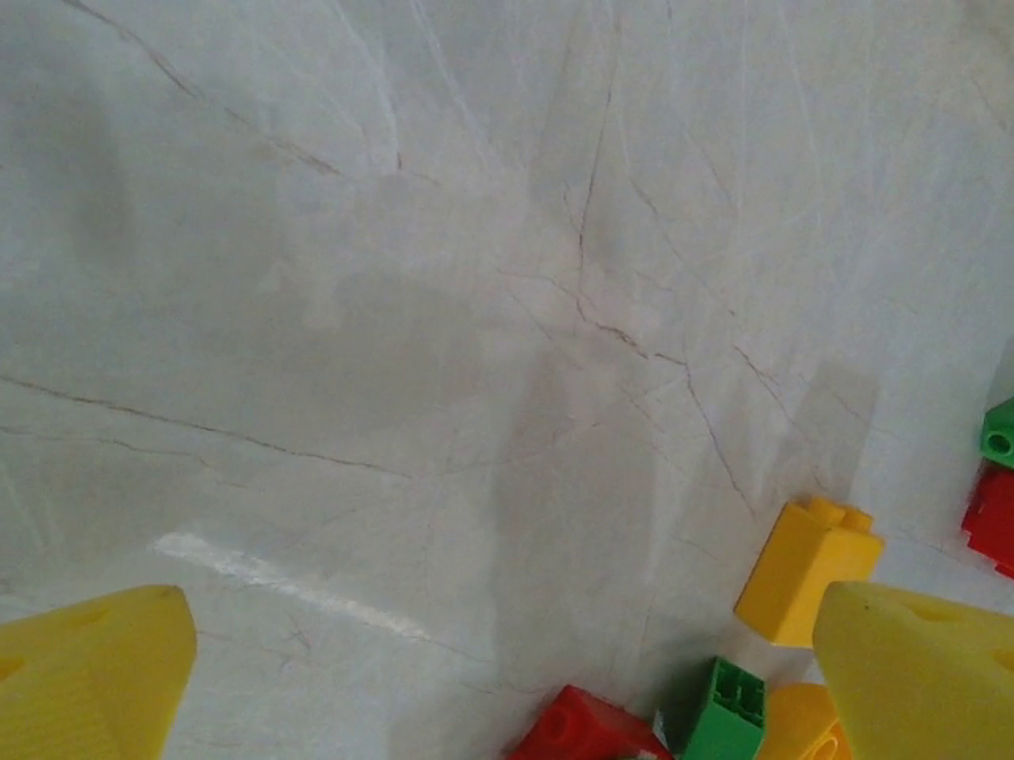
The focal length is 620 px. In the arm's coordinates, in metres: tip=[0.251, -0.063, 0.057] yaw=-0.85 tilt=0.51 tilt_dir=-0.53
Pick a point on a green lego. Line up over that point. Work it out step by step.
Green lego: pixel (723, 727)
Spot straight below the gripper: (408, 503)
Offset right in the picture ≈ 0.075 m
Offset up in the picture ≈ -0.074 m
Picture right, in the arm's axes = (cos(yaw), sin(yaw)) = (cos(-0.85), sin(-0.85)) = (0.660, -0.751)
Picture up, in the arm's axes = (-sin(yaw), cos(yaw)) = (0.751, 0.660)
Move = offset right · picture right + offset up · picture up = 0.075 · (0.660, -0.751) + (-0.074) · (0.751, 0.660) = (-0.006, -0.105) m
New position = tip + move = (0.251, -0.063) + (-0.006, -0.105) = (0.245, -0.168) m
Distance to move = √((-0.006)² + (-0.105)²) = 0.105 m
Already lined up (within 0.02 m)? 0.105 ≥ 0.02, so no
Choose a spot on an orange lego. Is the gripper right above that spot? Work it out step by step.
Orange lego: pixel (821, 542)
Spot straight below the gripper: (408, 503)
Offset right in the picture ≈ 0.113 m
Offset up in the picture ≈ -0.033 m
Picture right, in the arm's axes = (cos(yaw), sin(yaw)) = (cos(-0.85), sin(-0.85)) = (0.660, -0.751)
Picture up, in the arm's axes = (-sin(yaw), cos(yaw)) = (0.751, 0.660)
Move = offset right · picture right + offset up · picture up = 0.113 · (0.660, -0.751) + (-0.033) · (0.751, 0.660) = (0.050, -0.107) m
New position = tip + move = (0.251, -0.063) + (0.050, -0.107) = (0.301, -0.170) m
Distance to move = √(0.050² + (-0.107)²) = 0.118 m
Lined up (within 0.02 m)? 0.118 ≥ 0.02, so no
